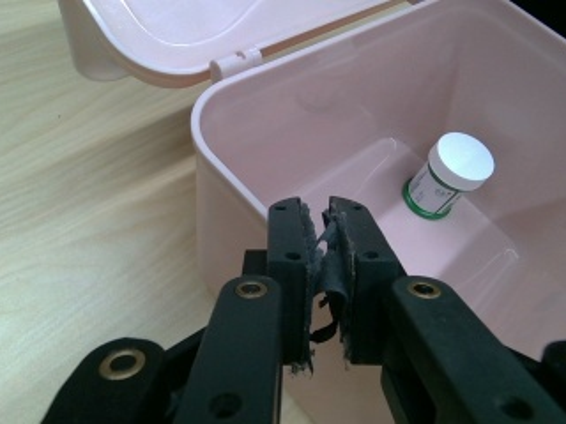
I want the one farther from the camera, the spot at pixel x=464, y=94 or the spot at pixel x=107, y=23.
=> The more distant is the spot at pixel x=464, y=94.
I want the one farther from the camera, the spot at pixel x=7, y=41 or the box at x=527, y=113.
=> The more distant is the spot at pixel x=7, y=41.
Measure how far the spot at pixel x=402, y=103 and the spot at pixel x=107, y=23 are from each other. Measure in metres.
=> ~0.201 meters
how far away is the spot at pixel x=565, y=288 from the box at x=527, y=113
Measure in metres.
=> 0.124 meters
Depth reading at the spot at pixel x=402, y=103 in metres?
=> 0.281 meters, roughly.
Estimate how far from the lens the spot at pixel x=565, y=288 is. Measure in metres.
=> It's 0.263 meters away.
